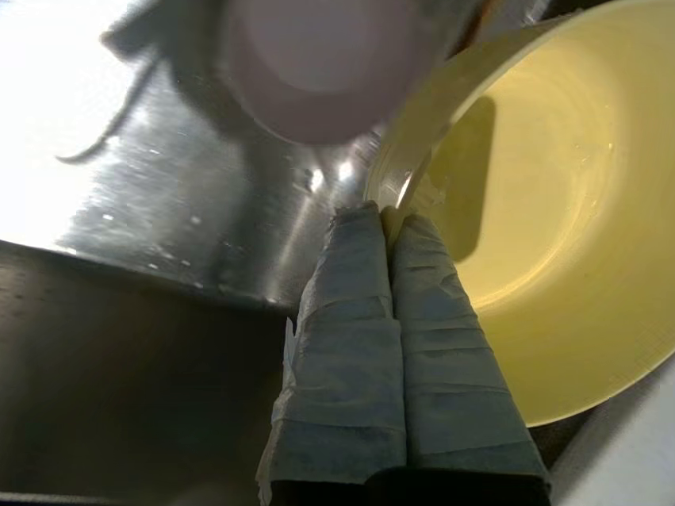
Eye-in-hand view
Input: What distance is the surface at (305, 254) from the camera at?
Output: Roughly 15.6 in
Input: What depth does the camera see the surface at (535, 1) at?
Output: Roughly 14.8 in
Input: The surface at (423, 55) — depth?
Output: Roughly 14.6 in
